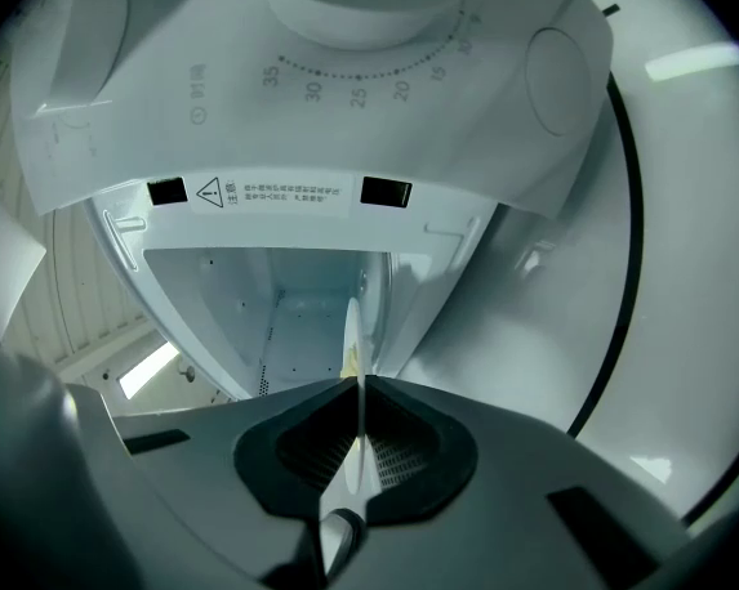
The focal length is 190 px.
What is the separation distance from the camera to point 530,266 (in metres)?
0.091

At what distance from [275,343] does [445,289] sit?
33.0 centimetres

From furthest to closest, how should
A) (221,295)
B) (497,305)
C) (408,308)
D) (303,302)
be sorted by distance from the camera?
(303,302), (221,295), (408,308), (497,305)

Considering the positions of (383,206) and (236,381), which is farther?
(236,381)

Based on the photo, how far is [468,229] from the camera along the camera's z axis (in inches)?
4.02

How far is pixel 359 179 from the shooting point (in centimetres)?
7.5

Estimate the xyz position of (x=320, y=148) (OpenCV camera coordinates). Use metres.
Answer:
(-0.018, -0.056, 0.061)

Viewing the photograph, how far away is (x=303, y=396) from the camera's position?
81mm

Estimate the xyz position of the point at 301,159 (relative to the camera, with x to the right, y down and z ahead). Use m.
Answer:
(-0.027, -0.053, 0.064)

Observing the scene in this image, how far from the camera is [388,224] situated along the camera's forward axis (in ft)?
0.308

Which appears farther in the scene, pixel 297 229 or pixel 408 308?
pixel 408 308

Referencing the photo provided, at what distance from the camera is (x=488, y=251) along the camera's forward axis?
12.0 centimetres

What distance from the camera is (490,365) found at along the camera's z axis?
0.385ft

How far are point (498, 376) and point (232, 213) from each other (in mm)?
177

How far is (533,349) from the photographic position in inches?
3.42

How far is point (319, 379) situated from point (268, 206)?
305 mm

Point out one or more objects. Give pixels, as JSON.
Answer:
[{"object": "dial panel", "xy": [361, 71]}, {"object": "plate", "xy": [352, 330]}]

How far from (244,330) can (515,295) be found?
1.048ft
